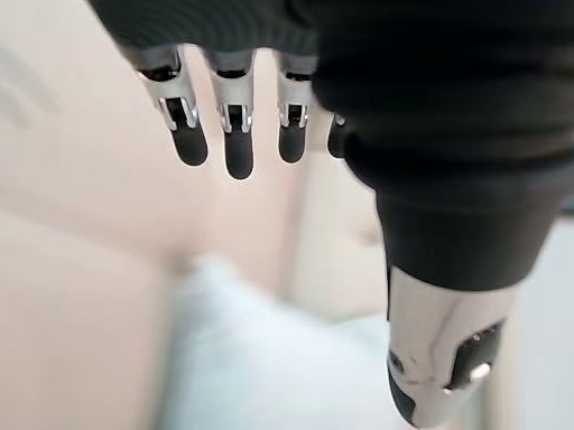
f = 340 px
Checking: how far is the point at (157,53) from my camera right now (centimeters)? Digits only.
9.8
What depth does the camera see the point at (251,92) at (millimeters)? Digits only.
151
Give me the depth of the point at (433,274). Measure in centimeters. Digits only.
6.4
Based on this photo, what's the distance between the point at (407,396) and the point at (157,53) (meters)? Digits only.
0.118
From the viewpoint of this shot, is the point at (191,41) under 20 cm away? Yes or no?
Yes.
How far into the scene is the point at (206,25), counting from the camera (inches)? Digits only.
2.7
